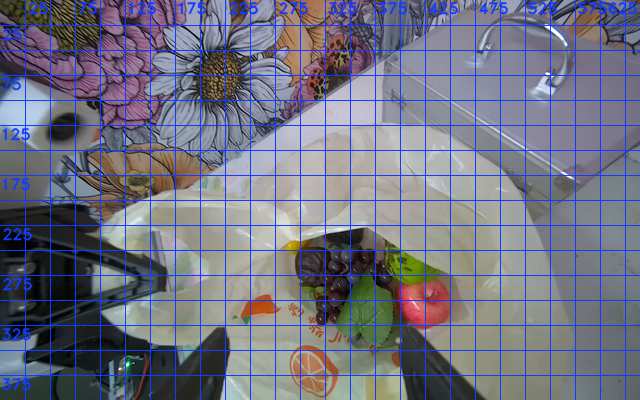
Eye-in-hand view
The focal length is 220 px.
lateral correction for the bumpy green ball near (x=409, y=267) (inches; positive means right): 4.2
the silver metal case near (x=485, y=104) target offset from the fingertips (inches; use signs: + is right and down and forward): 7.5, -3.0, 7.9
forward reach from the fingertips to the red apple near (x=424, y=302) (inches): 5.0
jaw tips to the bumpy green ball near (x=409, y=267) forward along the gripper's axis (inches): 5.1
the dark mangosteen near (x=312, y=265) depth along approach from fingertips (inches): 7.5
